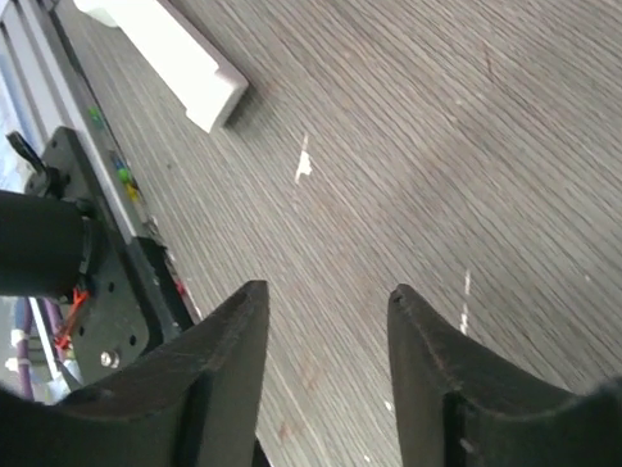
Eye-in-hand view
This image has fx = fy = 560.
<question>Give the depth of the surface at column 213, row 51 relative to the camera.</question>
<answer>30.1 centimeters or so.</answer>
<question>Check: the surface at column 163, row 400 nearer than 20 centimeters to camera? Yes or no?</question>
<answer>Yes.</answer>
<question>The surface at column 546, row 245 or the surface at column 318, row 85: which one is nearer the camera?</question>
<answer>The closer one is the surface at column 546, row 245.</answer>
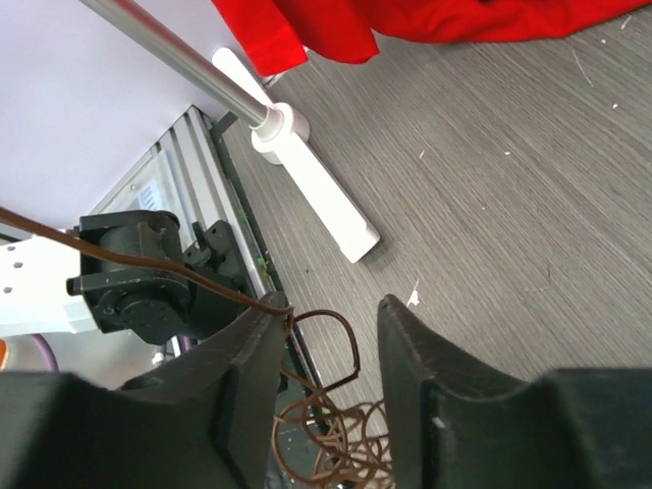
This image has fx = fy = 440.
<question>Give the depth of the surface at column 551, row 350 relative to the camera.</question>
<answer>26.4 centimeters or so.</answer>
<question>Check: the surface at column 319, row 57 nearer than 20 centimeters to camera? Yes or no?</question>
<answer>No.</answer>
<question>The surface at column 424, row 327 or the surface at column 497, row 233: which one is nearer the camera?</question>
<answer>The closer one is the surface at column 424, row 327.</answer>
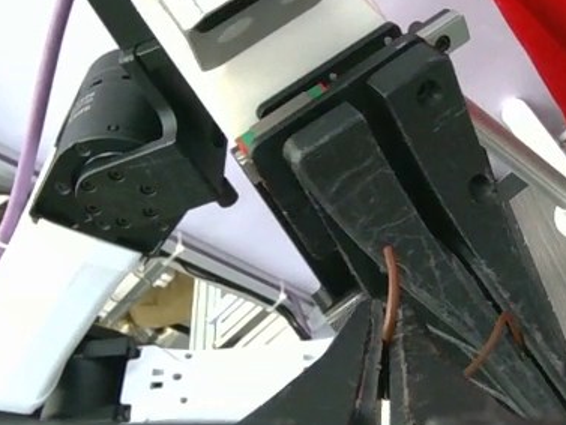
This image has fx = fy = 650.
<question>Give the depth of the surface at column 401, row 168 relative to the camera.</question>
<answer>18.7 centimeters or so.</answer>
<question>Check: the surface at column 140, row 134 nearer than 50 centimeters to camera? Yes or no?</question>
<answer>Yes.</answer>
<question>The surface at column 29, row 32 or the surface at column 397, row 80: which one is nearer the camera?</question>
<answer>The closer one is the surface at column 397, row 80.</answer>
